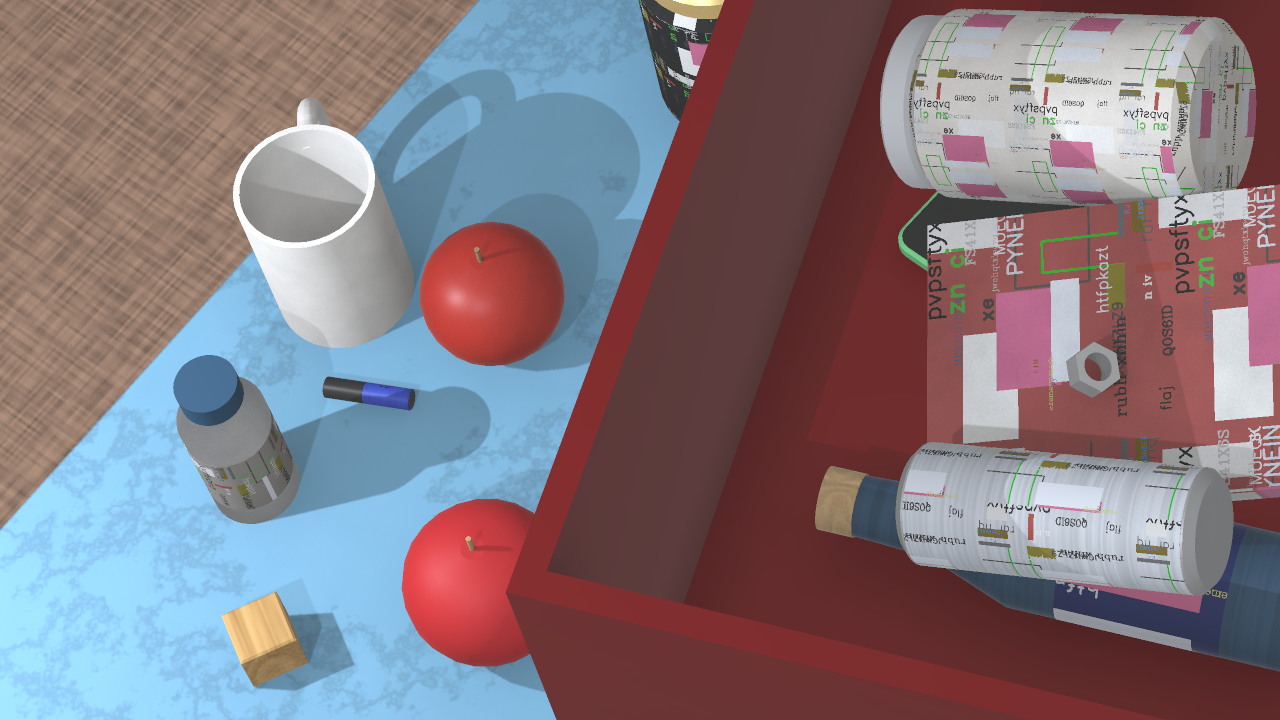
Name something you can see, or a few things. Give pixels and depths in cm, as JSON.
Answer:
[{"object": "mug", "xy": [312, 203], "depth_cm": 181.0}, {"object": "nut", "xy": [1103, 362], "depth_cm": 158.5}]

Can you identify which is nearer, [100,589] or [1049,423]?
[1049,423]

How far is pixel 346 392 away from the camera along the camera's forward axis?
1.784 metres

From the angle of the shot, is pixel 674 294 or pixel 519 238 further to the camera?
pixel 519 238

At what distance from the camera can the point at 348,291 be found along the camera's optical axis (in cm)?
176.4

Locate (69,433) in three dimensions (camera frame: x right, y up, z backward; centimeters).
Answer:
(-42.5, -5.5, -275.6)

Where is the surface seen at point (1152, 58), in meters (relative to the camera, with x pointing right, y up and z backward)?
(0.221, 0.130, -1.592)

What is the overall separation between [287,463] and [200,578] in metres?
0.069

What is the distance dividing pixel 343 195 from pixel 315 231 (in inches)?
1.30

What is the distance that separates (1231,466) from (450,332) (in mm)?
395

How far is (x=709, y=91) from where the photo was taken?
158.6 cm

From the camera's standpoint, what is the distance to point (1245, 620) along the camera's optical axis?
1614 millimetres

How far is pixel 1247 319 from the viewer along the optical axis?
1569 millimetres

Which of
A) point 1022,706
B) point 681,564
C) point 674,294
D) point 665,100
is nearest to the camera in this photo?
point 1022,706

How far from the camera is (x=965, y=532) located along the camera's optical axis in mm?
1547

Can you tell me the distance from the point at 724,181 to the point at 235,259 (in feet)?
4.058

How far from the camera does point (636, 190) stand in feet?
5.997

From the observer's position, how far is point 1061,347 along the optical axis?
160.2 cm
